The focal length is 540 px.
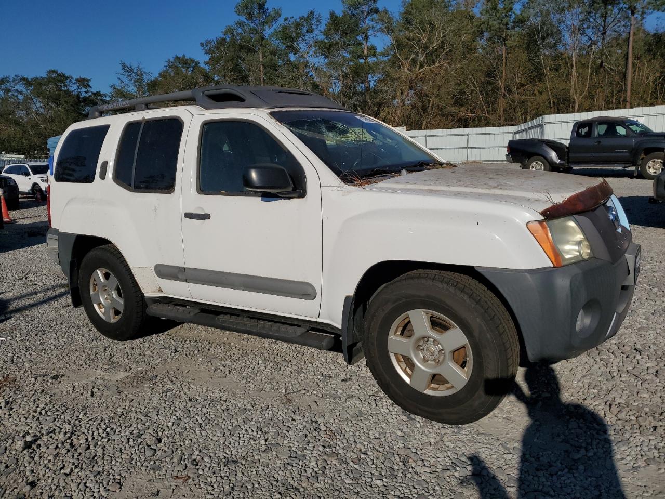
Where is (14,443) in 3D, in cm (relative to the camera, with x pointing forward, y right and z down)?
(312, -184, 112)

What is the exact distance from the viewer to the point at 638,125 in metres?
17.0

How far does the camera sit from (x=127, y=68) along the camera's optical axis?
4369 cm

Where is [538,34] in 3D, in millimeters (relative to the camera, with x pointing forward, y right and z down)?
(35938, 13695, -14282)

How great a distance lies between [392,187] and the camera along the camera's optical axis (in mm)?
3184

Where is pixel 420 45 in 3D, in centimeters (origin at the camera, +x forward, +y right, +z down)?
(3553, 579, -1340)

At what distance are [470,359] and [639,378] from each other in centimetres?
140

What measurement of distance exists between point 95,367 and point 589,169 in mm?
20887

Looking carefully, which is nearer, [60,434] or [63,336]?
[60,434]

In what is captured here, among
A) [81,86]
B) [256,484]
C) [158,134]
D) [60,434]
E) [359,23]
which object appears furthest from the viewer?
[81,86]

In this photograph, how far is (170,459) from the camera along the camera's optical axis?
2908mm

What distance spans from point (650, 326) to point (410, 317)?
2467 millimetres

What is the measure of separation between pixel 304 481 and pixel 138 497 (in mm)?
799

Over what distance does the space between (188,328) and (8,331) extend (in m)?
1.71

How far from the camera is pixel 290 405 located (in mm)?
3447

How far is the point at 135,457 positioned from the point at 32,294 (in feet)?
14.3

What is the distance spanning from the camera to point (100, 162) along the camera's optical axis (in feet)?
14.9

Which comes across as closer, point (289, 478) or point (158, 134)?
point (289, 478)

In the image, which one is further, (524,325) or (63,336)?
(63,336)

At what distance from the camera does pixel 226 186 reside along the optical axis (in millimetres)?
3785

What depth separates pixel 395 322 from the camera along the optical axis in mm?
3121

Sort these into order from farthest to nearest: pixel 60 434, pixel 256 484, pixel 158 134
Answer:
pixel 158 134 > pixel 60 434 > pixel 256 484

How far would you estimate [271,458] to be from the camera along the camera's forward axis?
2885 millimetres
